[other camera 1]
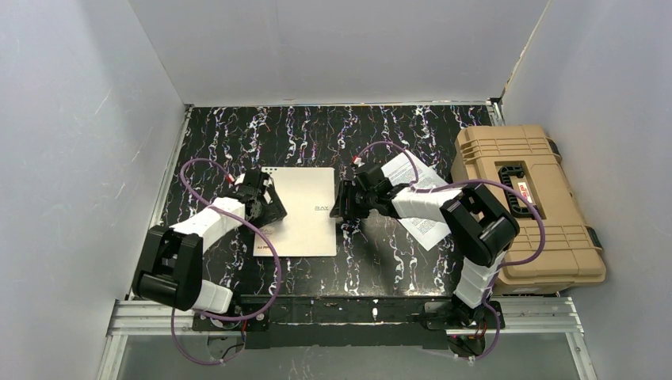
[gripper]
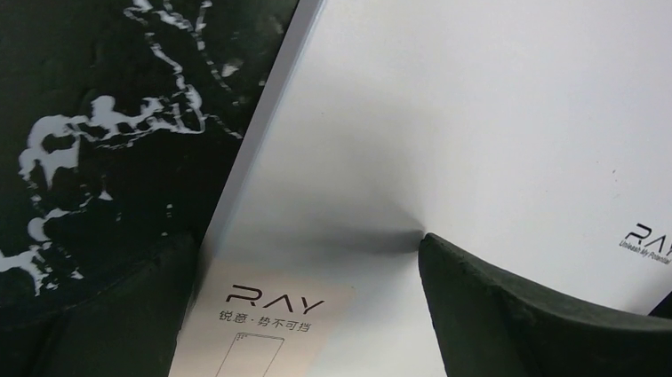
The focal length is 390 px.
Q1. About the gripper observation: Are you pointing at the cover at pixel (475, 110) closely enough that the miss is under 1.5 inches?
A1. no

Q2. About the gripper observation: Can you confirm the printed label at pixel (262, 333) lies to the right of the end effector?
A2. no

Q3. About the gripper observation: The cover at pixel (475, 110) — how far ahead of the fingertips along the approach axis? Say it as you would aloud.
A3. one inch

